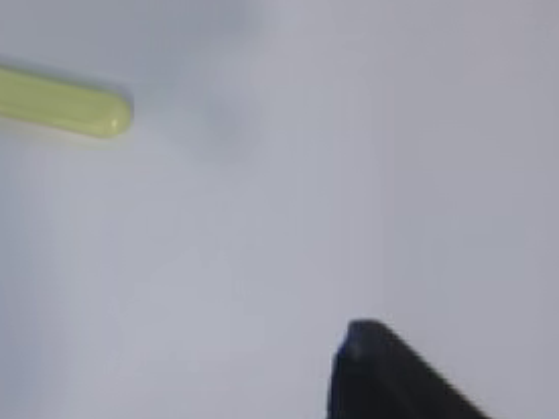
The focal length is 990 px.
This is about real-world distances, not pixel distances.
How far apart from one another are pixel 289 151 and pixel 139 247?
0.192 ft

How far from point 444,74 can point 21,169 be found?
14.2cm

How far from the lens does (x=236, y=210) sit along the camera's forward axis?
0.329 meters

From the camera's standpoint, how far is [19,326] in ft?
1.053

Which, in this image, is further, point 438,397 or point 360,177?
point 360,177

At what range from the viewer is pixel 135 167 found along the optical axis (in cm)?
32.3

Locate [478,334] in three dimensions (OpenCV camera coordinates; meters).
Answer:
(0.064, 0.040, 0.344)

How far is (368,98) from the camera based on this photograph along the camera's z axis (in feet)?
1.093

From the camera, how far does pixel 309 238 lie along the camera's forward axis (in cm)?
33.3

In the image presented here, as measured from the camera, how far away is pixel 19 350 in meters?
0.321

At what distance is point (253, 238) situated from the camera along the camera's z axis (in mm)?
330

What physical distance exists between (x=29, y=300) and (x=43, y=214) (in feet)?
0.093

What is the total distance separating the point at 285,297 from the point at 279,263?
1.1 centimetres

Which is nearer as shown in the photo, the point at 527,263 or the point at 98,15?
the point at 98,15

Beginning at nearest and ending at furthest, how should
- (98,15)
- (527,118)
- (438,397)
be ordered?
(438,397)
(98,15)
(527,118)

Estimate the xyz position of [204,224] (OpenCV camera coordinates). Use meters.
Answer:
(-0.025, 0.005, 0.328)

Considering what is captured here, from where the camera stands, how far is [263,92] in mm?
328

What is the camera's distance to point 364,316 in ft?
1.108

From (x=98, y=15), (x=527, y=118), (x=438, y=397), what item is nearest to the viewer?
(x=438, y=397)

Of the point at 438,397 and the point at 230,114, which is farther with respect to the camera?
the point at 230,114

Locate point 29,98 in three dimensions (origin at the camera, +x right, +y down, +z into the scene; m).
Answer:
(-0.079, -0.035, 0.309)

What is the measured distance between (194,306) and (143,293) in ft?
0.056
